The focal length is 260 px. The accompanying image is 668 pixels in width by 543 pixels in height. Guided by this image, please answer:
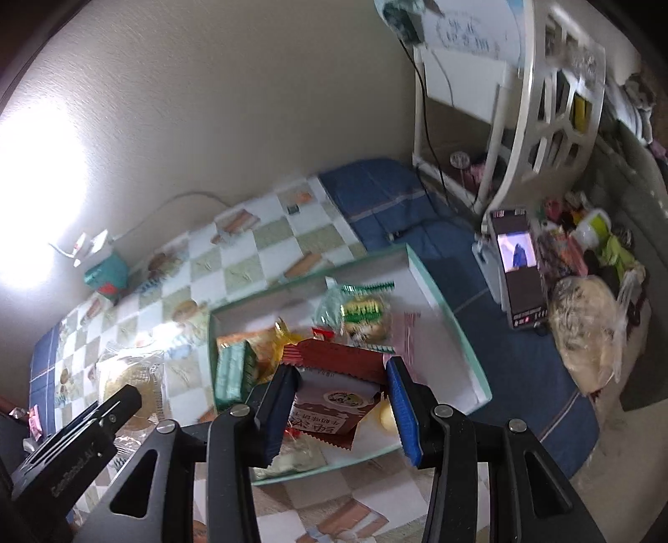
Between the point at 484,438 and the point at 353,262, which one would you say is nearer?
the point at 484,438

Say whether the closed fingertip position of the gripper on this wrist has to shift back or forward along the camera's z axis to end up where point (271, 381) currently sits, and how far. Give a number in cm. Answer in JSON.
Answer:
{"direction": "back", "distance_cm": 3.1}

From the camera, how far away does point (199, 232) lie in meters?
0.454

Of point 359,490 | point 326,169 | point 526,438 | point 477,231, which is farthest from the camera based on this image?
point 326,169

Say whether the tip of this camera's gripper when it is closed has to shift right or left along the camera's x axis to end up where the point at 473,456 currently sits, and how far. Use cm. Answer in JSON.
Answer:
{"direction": "right", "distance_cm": 3.7}

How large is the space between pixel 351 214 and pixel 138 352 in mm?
447

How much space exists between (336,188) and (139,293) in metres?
0.455

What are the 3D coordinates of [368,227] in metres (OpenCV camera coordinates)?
(0.049, -0.109, 0.411)

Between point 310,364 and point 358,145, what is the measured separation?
53.0 centimetres

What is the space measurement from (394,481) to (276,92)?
0.604 m

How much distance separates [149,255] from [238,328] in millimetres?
331

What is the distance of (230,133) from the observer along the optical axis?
0.370 metres

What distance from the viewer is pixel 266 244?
0.417 meters

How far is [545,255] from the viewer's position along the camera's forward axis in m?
0.300

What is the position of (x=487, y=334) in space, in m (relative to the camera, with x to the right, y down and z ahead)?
(0.197, 0.053, 0.296)

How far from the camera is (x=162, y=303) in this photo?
0.381 metres

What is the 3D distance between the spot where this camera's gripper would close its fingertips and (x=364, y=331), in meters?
0.137

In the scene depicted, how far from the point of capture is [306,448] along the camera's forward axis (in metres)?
0.239

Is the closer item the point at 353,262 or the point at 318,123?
the point at 353,262

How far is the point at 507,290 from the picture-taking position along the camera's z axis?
284 millimetres

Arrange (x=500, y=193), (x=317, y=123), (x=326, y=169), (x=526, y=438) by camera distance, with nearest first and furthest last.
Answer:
(x=526, y=438), (x=500, y=193), (x=317, y=123), (x=326, y=169)

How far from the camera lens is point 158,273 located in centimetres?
42.3

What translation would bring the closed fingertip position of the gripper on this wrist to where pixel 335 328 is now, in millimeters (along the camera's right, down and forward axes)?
(-4, 4, 169)

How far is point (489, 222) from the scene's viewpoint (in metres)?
0.291

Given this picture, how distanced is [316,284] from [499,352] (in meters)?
0.265

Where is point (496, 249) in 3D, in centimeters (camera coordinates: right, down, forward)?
(20.7, -5.8, 28.8)
